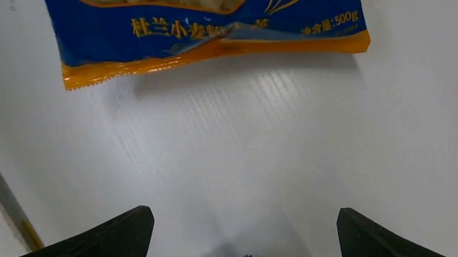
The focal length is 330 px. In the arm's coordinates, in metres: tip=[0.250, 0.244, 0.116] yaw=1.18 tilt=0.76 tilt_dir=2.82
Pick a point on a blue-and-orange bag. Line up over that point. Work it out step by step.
Blue-and-orange bag: pixel (120, 24)
Going straight down, the gripper lands at: (259, 181)
Gap right in the picture ≈ -0.075 m
Gap up in the picture ≈ 0.099 m
Picture right, in the arm's axes = (cos(yaw), sin(yaw)) = (cos(1.18), sin(1.18)) = (0.381, 0.925)
Picture up, in the arm's axes = (-sin(yaw), cos(yaw)) = (-0.925, 0.381)
Move = gap right × picture right + gap up × picture up = -0.075 × (0.381, 0.925) + 0.099 × (-0.925, 0.381) = (-0.120, -0.032) m
Goal = tip + move = (0.250, 0.244) + (-0.120, -0.032) = (0.130, 0.212) m
Length of the move = √((-0.120)² + (-0.032)²) = 0.124 m
Lined up to begin with (within 0.02 m)? 0.124 ≥ 0.02, so no
